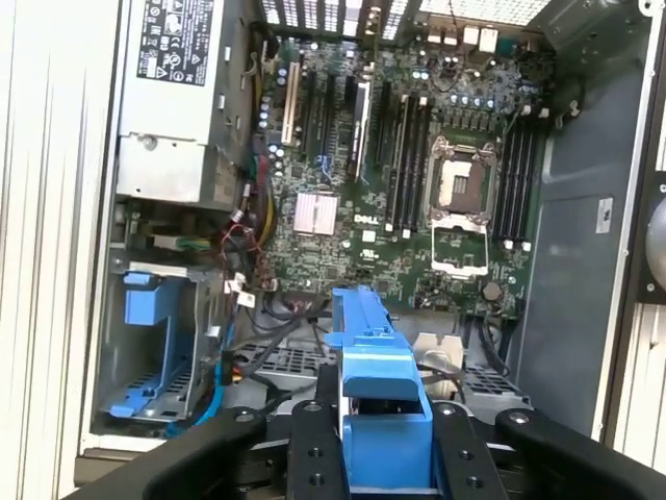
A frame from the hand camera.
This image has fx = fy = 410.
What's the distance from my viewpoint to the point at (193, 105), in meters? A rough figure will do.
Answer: 0.31 m
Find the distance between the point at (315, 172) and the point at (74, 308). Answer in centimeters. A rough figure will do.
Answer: 33 cm
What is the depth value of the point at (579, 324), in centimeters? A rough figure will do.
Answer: 37 cm
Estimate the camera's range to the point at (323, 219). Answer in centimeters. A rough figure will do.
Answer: 46 cm
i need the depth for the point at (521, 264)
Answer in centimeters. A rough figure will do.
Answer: 47 cm
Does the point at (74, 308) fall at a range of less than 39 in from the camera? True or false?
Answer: true
